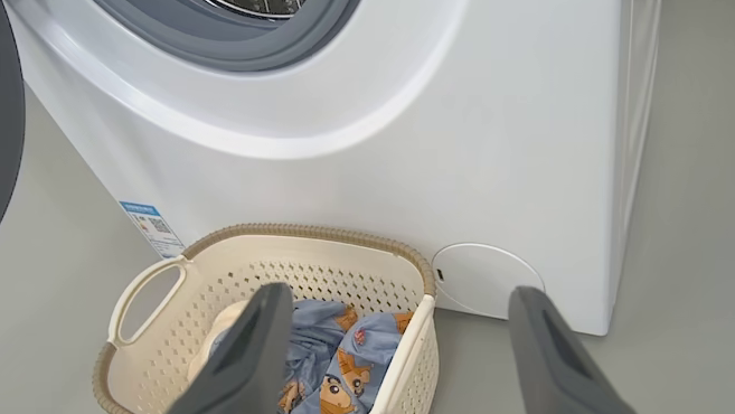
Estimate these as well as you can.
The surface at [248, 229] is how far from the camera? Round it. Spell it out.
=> fifty-eight centimetres
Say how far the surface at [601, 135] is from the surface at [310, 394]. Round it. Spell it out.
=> thirty-three centimetres
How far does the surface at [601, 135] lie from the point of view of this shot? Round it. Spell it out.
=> thirty-five centimetres
